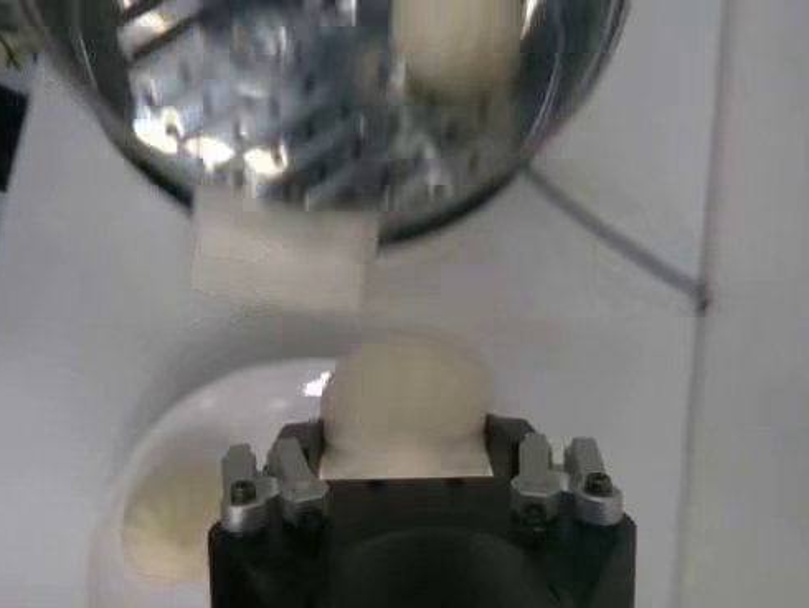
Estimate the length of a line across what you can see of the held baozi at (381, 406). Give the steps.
True size ≈ 7.0 cm
Endpoints: (322, 406), (487, 406)
Apparent size = 487 − 322 = 165 px
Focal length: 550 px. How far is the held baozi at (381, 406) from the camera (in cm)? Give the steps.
Depth = focal length × true size ÷ apparent size = 550 × 7.0 ÷ 165 = 23.3 cm
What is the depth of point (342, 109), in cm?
31.4
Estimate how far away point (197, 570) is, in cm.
37.1
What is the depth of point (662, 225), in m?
0.49
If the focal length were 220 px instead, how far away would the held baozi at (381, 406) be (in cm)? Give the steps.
Depth = focal length × true size ÷ apparent size = 220 × 7.0 ÷ 165 = 9.3 cm
